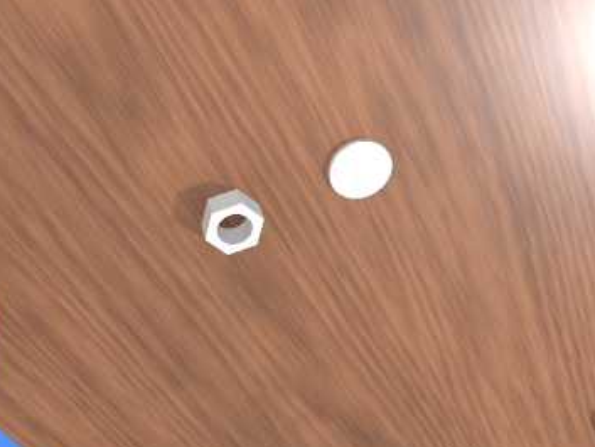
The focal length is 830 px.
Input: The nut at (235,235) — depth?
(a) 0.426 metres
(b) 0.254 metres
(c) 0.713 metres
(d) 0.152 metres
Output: b
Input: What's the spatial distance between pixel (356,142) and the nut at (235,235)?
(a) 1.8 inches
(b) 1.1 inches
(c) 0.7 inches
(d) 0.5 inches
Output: a
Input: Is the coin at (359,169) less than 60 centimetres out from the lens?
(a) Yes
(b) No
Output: a
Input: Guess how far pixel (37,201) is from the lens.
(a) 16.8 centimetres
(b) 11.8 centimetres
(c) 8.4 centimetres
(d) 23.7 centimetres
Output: d
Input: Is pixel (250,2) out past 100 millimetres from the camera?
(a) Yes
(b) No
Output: a
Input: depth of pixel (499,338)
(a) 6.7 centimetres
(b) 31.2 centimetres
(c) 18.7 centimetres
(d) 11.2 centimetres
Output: b
